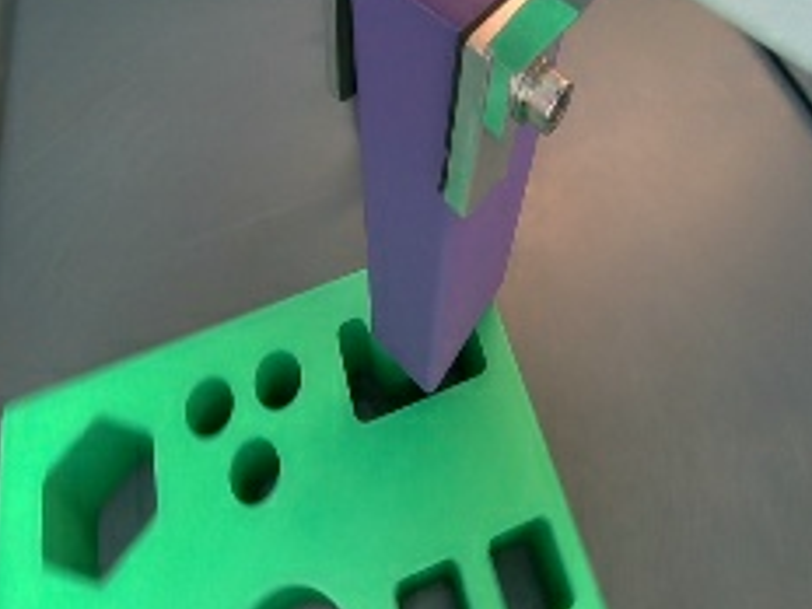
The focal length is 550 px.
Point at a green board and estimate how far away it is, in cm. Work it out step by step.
Location: (285, 460)
Endpoints: (1, 474), (554, 474)
Apparent size = 554 - 1 = 553 px
Actual size ≈ 24.0 cm
Distance = focal length * actual size / apparent size = 550 * 24.0 / 553 = 23.9 cm
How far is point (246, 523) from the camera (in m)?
0.226
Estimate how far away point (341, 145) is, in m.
0.370
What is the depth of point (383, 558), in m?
0.219
